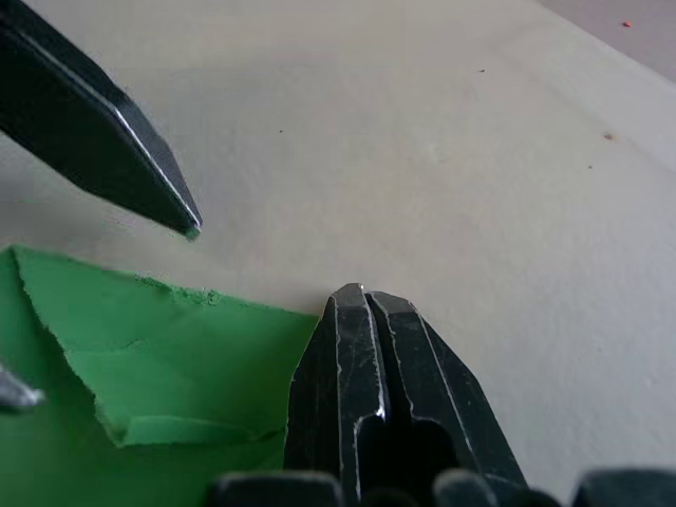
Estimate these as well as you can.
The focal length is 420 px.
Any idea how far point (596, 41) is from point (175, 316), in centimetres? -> 22
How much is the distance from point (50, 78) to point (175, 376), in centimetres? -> 7
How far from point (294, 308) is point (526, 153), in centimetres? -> 10
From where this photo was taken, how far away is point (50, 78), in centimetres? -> 8
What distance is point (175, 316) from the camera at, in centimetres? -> 10
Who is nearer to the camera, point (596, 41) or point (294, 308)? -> point (294, 308)
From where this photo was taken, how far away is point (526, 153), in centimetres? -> 15
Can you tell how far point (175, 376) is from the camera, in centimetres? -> 9
